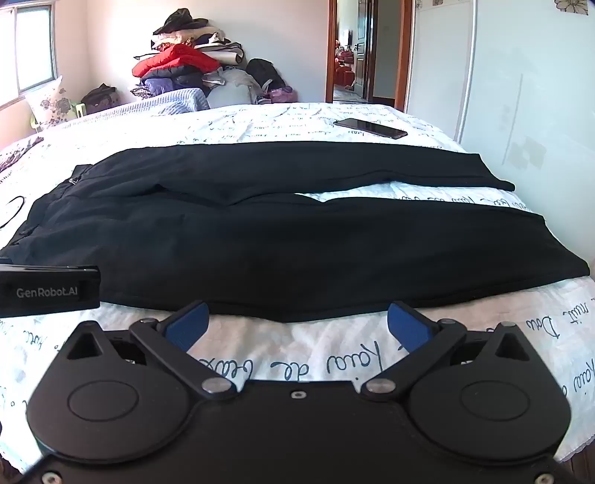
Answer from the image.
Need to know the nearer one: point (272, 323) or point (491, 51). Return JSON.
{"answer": "point (272, 323)"}
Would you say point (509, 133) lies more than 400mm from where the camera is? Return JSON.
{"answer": true}
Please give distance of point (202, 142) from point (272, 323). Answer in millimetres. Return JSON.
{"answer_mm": 407}
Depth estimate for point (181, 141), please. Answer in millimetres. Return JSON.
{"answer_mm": 478}
